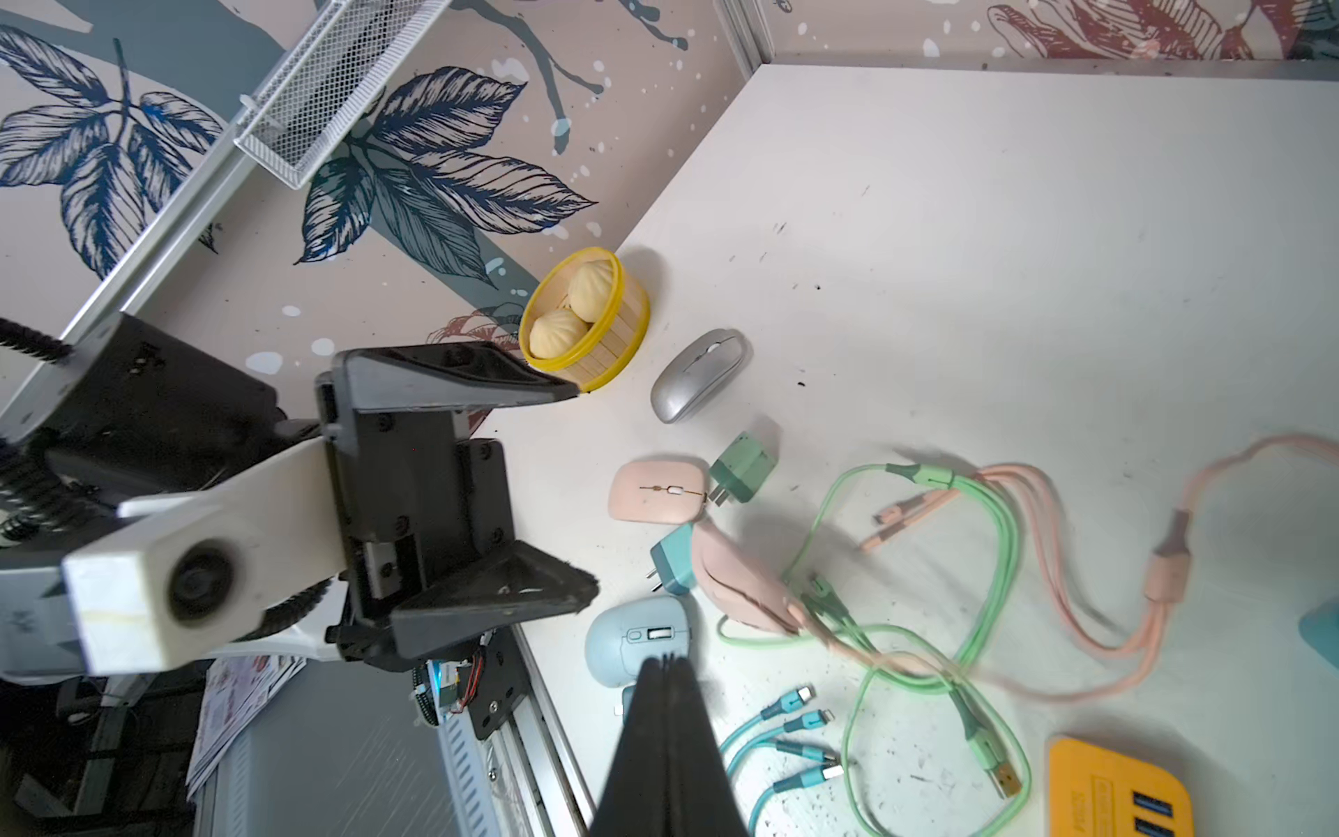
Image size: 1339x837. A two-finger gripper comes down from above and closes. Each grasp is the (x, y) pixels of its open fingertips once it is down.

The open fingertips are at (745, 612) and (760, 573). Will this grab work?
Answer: No

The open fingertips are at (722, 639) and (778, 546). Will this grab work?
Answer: Yes

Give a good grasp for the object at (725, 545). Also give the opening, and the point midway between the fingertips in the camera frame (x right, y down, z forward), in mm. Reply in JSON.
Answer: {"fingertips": [[730, 636], [781, 561]], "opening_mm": 61, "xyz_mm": [64, 122, 332]}

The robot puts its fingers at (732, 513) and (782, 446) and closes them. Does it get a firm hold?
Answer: Yes

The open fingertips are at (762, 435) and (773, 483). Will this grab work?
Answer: Yes

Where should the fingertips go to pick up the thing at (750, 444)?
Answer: [[708, 492], [792, 447]]

